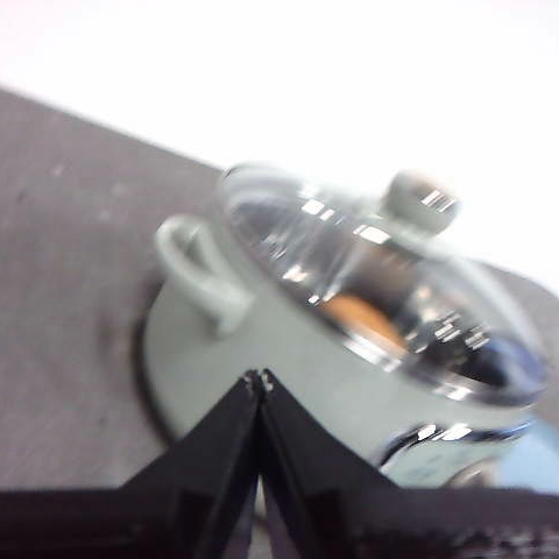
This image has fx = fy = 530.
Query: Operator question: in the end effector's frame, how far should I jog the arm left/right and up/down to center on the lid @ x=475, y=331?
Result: right by 6.4 in / down by 4.1 in
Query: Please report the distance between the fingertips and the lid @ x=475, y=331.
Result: 12.2 in
